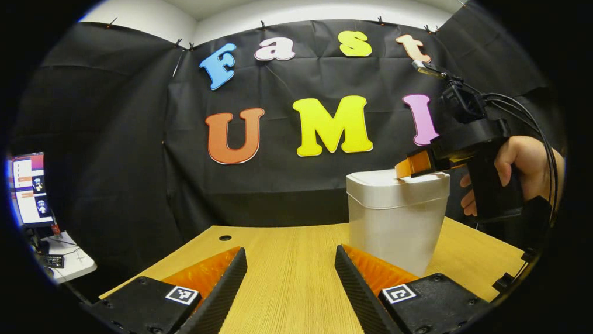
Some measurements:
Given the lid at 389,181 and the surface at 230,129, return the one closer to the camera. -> the lid at 389,181
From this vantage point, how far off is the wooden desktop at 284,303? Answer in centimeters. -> 29.5 cm
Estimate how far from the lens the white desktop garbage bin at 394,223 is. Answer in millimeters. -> 277 mm
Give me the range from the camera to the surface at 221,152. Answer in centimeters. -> 81.4 cm
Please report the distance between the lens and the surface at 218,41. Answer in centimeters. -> 83.0 cm
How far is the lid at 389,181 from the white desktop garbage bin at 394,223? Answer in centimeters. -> 8.4 cm
